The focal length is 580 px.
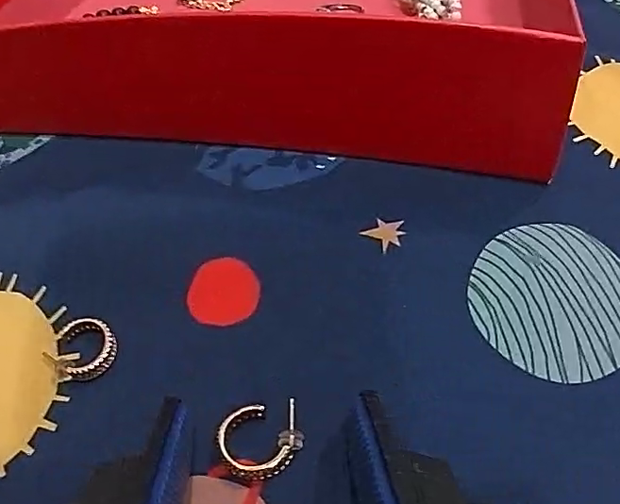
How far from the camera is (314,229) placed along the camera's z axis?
0.16m

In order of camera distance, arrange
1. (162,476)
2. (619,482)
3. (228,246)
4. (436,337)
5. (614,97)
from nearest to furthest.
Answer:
1. (162,476)
2. (619,482)
3. (436,337)
4. (228,246)
5. (614,97)

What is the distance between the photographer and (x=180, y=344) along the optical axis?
14.3 centimetres

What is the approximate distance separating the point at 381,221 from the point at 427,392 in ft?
0.17

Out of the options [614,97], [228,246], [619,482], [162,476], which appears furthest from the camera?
[614,97]

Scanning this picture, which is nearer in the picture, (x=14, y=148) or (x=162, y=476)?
(x=162, y=476)

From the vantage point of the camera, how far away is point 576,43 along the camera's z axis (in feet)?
0.42

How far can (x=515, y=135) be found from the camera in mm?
156

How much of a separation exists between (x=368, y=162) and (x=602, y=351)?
0.09 m

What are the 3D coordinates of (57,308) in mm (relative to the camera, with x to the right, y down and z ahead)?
(-71, 16, 153)

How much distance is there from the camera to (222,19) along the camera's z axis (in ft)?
0.49

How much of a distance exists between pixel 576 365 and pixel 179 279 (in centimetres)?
10.5

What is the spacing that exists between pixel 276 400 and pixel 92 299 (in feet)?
0.20

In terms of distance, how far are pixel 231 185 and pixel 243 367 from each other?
0.06 meters

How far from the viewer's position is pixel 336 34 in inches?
5.75

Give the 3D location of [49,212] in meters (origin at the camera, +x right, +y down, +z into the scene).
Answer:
(-0.085, -0.013, 0.178)

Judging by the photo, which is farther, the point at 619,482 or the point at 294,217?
the point at 294,217

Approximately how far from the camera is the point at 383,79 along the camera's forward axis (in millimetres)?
153

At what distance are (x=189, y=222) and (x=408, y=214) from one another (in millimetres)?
63

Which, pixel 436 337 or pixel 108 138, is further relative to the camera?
pixel 108 138

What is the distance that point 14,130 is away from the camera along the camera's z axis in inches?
8.20

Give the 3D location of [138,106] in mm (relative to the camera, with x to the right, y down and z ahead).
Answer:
(-56, -48, 183)

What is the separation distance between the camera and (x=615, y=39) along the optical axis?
0.23m
